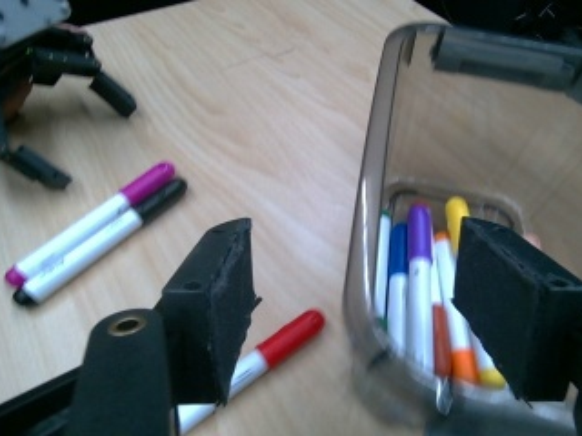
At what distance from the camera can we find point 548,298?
0.07 meters

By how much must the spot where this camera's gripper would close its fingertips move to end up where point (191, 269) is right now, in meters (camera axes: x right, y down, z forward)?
(-0.036, 0.003, -0.035)

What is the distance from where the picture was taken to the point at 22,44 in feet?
0.91

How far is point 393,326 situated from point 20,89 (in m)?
0.34

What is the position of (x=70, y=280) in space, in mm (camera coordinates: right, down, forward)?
(-149, 43, 279)

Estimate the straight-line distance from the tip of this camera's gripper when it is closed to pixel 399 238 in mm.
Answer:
180

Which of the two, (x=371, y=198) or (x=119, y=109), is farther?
(x=119, y=109)

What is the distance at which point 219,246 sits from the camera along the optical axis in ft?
0.28

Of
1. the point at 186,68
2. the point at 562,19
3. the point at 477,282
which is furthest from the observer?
the point at 562,19

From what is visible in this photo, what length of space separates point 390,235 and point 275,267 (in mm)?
88

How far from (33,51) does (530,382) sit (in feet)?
1.25

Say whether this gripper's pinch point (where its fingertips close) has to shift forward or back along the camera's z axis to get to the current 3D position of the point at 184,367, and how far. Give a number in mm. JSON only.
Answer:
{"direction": "back", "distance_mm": 39}

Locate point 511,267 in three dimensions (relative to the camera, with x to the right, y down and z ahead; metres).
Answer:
(0.044, 0.010, 0.075)

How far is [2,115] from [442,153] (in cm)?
33.3

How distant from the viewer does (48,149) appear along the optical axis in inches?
13.89

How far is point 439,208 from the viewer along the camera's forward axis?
0.32 m

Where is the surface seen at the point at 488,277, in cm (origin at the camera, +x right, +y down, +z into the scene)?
(4.3, 1.3, 8.4)

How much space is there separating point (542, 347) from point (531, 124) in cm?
26.7

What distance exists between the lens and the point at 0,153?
0.29 m

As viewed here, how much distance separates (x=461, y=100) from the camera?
11.06 inches

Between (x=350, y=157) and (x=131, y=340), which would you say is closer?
(x=131, y=340)

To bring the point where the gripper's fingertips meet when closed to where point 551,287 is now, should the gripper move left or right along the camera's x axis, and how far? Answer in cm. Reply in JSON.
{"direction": "right", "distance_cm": 2.8}

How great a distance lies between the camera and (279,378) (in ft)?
0.79

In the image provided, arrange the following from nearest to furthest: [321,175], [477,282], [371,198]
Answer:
[477,282] < [371,198] < [321,175]

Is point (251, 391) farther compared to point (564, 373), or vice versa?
point (251, 391)

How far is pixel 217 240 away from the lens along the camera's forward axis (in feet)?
0.29

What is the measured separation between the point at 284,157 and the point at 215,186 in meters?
0.07
